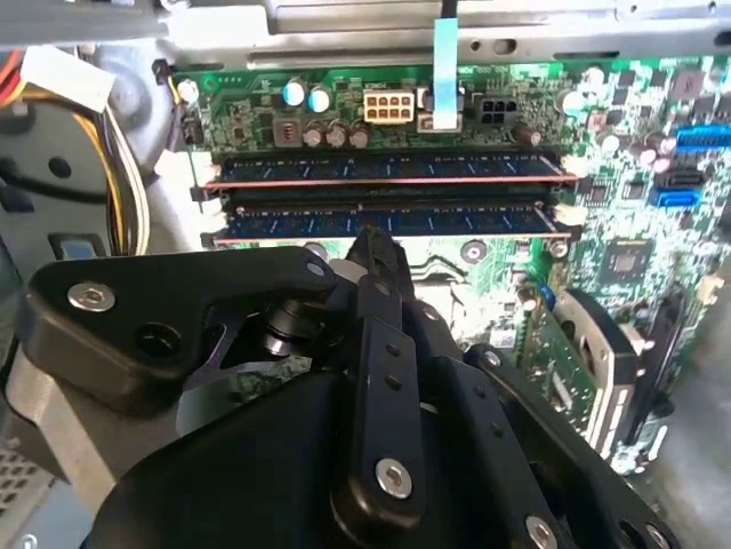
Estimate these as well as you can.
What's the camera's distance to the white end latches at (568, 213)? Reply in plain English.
I'd estimate 18cm.

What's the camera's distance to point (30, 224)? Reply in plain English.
I'd estimate 22cm.

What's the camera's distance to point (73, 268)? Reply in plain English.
I'd estimate 7cm.

